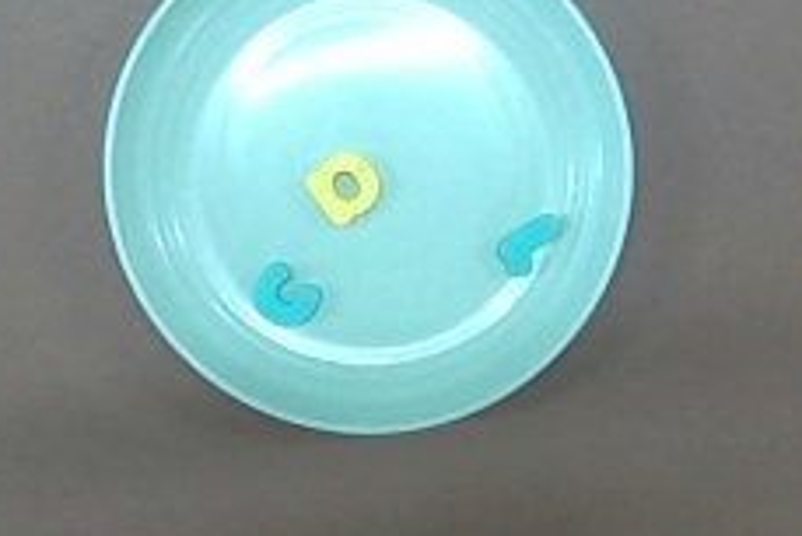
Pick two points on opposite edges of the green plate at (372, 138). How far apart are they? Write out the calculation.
Real span ≈ 19.8 cm
Opposite edges: (106, 171), (632, 171)
Span in pixels = 632 − 106 = 526 px
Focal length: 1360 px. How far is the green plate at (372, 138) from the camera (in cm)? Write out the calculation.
Distance = focal length × real span / span in pixels = 1360 × 19.8 / 526 = 51.2 cm
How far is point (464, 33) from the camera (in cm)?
52.5
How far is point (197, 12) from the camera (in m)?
0.510
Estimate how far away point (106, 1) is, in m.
0.527
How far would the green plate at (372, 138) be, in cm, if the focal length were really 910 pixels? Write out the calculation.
Distance = focal length × real span / span in pixels = 910 × 19.8 / 526 = 34.3 cm
